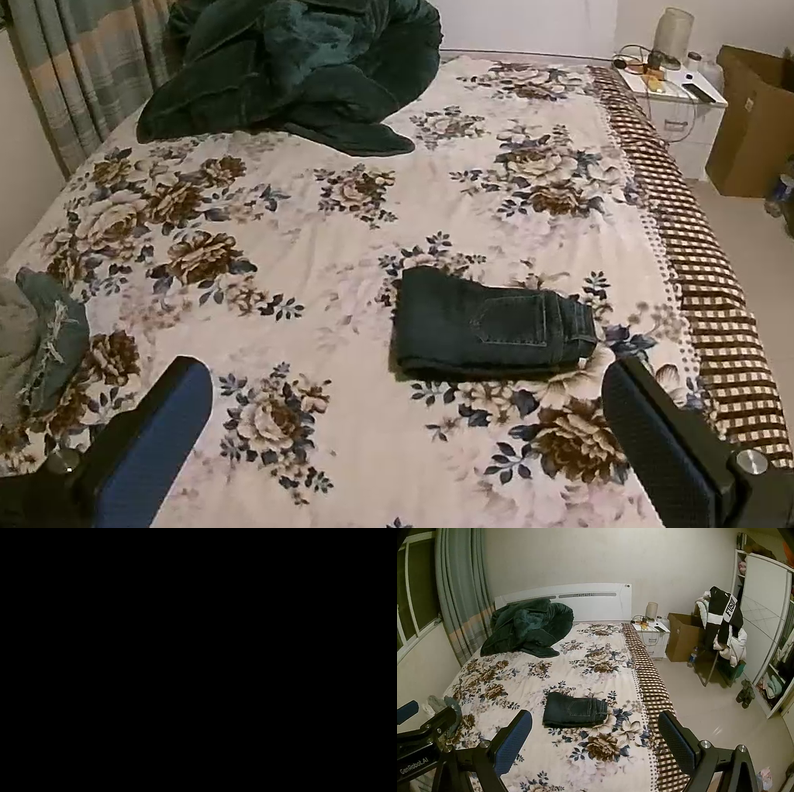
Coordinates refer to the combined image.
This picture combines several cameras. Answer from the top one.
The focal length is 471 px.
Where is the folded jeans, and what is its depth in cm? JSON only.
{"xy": [489, 327], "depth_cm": 77.1}
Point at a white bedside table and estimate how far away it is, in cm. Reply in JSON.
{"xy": [678, 98], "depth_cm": 156.5}
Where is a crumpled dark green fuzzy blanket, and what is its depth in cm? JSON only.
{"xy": [290, 59], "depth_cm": 122.4}
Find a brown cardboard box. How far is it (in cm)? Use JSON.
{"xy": [756, 120], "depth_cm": 152.3}
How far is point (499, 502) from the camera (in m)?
0.58
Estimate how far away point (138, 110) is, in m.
1.49
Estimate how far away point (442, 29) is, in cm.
180.4
